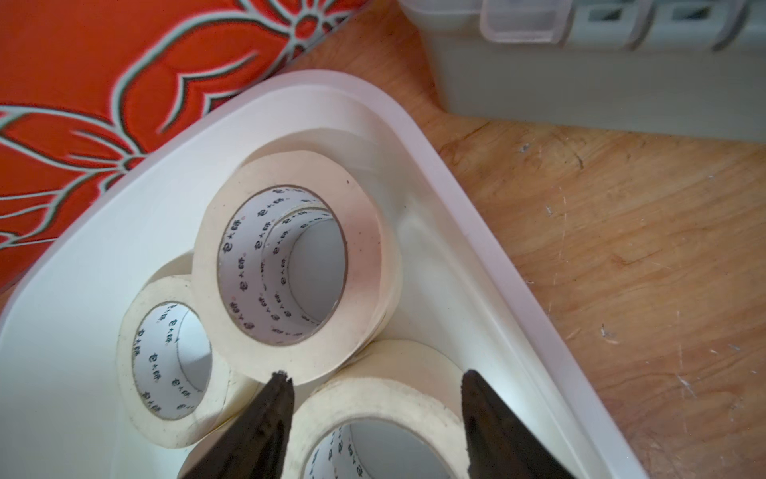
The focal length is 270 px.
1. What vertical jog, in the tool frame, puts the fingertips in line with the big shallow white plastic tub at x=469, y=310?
Down 38 mm
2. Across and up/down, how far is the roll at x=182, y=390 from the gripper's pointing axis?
Left 169 mm, then down 129 mm
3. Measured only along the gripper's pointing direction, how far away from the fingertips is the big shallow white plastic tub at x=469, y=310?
81 mm
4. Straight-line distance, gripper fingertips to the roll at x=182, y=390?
230 mm
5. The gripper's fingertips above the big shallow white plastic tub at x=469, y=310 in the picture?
No
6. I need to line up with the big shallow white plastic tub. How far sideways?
Right 64 mm
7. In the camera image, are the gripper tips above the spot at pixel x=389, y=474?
Yes
